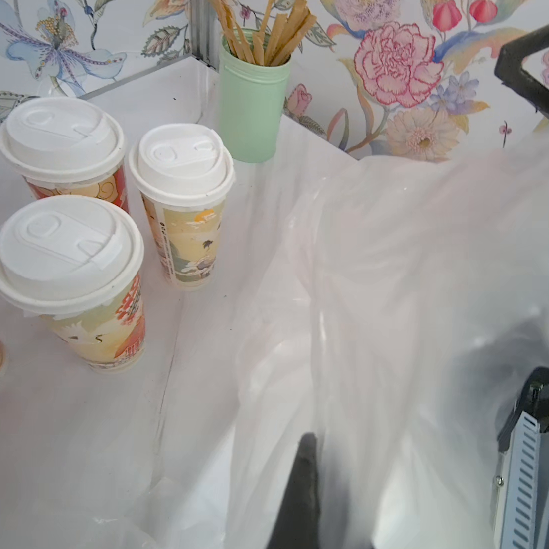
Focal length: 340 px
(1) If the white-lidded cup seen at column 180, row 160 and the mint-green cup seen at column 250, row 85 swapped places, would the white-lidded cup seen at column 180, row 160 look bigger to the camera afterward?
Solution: no
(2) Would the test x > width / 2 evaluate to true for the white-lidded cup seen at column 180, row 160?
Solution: no
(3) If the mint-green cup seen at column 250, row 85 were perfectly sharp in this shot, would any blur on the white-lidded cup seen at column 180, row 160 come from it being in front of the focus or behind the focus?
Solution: in front of the focus
